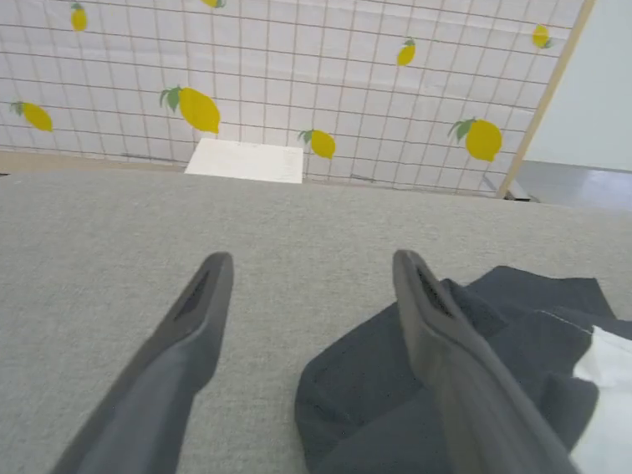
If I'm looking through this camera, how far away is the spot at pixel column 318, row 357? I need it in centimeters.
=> about 21.2 cm
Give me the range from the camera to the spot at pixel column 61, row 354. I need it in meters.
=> about 0.209 m
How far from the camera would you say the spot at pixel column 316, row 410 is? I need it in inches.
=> about 7.4 in
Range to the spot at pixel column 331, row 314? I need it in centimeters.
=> about 24.2 cm
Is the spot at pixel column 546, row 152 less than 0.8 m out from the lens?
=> no
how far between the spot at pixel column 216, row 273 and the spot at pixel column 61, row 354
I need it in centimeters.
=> about 16.2 cm
